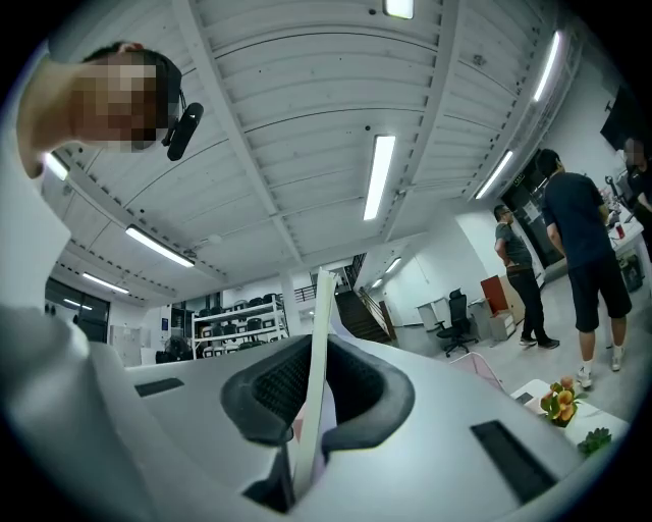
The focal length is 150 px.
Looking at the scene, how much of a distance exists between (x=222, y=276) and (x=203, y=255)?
0.957 meters

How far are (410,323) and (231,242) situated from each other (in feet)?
19.376

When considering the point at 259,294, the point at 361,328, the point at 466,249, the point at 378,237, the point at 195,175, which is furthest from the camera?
the point at 259,294

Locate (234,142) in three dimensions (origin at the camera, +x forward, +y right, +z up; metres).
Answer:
(1.042, -0.782, 1.023)

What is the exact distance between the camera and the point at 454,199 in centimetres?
270.0

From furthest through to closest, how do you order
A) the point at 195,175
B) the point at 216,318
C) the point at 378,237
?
1. the point at 378,237
2. the point at 216,318
3. the point at 195,175

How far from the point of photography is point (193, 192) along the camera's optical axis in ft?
4.705

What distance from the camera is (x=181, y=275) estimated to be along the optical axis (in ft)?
9.247

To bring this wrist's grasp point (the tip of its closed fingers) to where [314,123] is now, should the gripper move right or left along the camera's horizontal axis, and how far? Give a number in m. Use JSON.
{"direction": "left", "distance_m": 0.089}

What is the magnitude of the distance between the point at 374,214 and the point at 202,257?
125.79 inches

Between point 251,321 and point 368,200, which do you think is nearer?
point 368,200

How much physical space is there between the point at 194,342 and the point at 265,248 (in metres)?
2.517

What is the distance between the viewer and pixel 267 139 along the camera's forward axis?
1.236 metres

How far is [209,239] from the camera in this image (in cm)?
190.0

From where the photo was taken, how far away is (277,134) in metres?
1.219

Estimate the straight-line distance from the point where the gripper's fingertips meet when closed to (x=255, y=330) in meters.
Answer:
3.071

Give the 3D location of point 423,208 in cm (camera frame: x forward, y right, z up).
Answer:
(287.8, 212.4, 108.4)

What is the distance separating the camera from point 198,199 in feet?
5.064

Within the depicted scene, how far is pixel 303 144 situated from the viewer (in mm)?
1386

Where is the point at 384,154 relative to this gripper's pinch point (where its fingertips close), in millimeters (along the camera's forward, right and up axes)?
(1141, 584, 1052)

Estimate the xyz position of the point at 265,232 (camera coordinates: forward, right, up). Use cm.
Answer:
(249.5, -99.7, 44.2)

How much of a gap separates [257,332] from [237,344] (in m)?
0.604

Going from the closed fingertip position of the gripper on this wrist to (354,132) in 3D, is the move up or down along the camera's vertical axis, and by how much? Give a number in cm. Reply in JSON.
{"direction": "up", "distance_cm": 141.4}

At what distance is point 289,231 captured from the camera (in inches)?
104.45

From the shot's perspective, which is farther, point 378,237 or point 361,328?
point 361,328

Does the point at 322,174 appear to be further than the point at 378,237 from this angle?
No

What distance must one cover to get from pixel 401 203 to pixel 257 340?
382.3 cm
